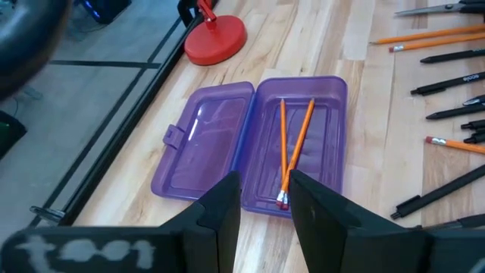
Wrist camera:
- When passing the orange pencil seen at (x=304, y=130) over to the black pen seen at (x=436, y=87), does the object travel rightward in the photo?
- Yes.
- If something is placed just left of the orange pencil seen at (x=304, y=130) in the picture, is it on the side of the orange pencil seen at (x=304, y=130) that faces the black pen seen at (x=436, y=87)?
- No.
